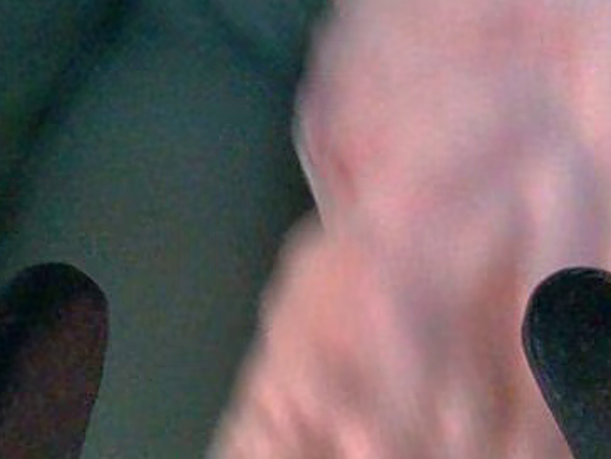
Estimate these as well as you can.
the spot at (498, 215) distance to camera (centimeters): 13.7
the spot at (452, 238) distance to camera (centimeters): 13.5
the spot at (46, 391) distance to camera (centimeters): 7.7
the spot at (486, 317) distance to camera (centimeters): 13.2
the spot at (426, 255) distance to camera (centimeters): 13.5
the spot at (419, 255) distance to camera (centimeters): 13.5
